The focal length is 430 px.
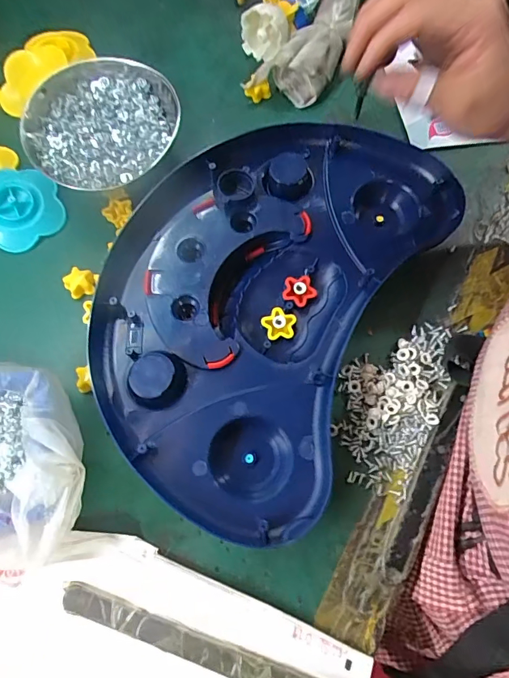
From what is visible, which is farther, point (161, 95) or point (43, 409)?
point (161, 95)

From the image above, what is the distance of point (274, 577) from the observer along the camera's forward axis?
0.305 m

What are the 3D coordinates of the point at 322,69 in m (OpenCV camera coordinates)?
(0.069, -0.272, 0.439)

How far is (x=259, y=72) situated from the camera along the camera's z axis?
0.431 meters

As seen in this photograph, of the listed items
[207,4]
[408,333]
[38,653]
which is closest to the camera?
[38,653]

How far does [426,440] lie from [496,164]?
0.287 m

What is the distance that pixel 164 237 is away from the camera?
35.3 centimetres

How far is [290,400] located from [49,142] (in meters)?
0.295

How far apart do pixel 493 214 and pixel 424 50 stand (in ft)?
0.699

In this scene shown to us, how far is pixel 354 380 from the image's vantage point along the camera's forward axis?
35.0 cm

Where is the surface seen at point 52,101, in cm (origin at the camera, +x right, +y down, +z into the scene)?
(-17.5, -20.6, 37.6)

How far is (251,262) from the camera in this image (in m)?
0.372

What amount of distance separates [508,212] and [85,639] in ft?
1.607

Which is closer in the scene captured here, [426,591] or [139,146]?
[426,591]

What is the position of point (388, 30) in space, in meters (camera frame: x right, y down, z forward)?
(0.076, -0.175, 0.246)

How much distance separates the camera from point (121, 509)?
1.047 feet

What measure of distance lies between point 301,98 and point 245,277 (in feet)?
0.711

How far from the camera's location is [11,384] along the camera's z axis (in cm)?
29.0

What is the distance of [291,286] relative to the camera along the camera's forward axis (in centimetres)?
35.3

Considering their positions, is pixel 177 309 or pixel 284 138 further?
pixel 284 138

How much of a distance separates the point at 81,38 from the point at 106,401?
0.381 m

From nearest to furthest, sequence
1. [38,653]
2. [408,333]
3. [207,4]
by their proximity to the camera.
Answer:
[38,653]
[408,333]
[207,4]

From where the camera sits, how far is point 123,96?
1.246ft
